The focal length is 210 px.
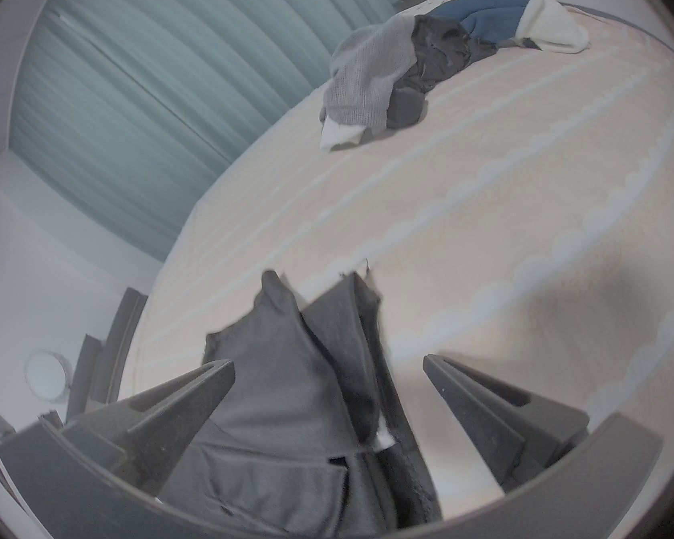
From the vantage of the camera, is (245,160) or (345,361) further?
(245,160)

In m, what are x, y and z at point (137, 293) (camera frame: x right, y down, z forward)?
(-2.083, 0.281, 1.619)

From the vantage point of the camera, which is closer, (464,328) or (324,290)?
(464,328)

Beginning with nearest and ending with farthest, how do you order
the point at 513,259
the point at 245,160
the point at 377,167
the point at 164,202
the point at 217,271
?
1. the point at 513,259
2. the point at 377,167
3. the point at 217,271
4. the point at 245,160
5. the point at 164,202

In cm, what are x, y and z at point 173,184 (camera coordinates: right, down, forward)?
(-135.8, -70.2, 134.5)

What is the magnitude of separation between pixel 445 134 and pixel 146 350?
2.653ft

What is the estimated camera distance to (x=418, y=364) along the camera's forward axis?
108mm

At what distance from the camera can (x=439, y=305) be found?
0.116 m

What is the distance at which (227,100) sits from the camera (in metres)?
0.978

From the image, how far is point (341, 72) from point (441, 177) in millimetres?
175

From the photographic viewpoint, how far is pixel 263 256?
0.259 metres

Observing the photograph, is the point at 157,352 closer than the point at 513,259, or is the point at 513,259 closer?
the point at 513,259

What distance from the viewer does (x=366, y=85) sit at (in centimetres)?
18.3

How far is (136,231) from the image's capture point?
1.623 meters

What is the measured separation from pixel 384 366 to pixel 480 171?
158 mm

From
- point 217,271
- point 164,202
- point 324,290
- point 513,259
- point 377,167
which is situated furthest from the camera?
point 164,202

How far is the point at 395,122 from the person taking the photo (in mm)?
212

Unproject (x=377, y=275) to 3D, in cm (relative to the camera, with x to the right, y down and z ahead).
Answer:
(3.0, 0.4, 15.1)

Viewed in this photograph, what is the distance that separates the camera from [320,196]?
24.9 cm

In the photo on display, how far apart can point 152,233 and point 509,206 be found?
262.8cm

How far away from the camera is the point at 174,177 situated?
4.265 feet

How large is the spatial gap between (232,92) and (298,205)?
1.369 m

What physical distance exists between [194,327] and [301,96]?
4.661ft
